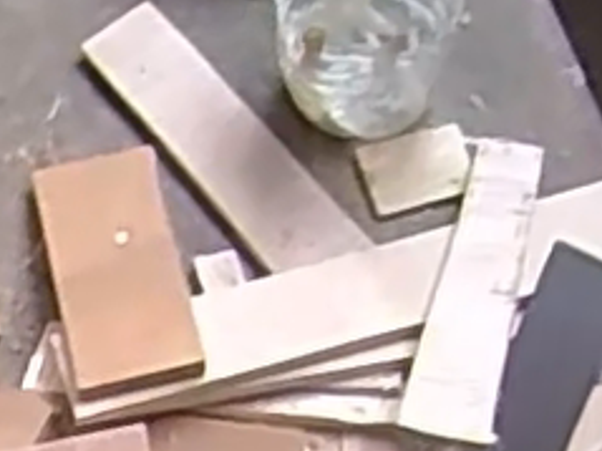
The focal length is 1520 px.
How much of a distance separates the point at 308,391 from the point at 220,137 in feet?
0.374

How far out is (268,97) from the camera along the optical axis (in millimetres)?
584

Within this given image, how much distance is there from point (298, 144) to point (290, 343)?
10.1cm

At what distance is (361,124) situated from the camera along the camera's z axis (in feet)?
1.845

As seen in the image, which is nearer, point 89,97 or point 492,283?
point 492,283

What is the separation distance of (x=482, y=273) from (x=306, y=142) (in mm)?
99

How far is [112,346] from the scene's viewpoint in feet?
1.634

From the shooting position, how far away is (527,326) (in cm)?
51.2

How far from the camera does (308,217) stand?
1.801ft

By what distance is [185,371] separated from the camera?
19.25 inches

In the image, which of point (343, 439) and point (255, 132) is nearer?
point (343, 439)

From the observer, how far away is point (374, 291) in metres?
0.521

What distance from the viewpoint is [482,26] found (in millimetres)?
599

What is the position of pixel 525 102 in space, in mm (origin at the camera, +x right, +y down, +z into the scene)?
(84, -46, 574)

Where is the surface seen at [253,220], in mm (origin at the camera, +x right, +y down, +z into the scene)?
(-17, -2, 547)

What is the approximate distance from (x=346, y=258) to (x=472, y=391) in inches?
3.12

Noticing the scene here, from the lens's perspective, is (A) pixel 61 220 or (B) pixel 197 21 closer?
(A) pixel 61 220

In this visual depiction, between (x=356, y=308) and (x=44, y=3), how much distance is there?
190mm

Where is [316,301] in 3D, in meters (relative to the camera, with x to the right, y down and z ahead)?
(0.005, 0.026, 0.517)

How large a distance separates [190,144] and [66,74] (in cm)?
6.1

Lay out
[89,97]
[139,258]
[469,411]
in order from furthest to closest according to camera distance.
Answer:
[89,97] → [139,258] → [469,411]

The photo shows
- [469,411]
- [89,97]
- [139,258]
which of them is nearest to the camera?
[469,411]

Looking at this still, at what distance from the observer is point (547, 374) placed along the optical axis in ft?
1.660
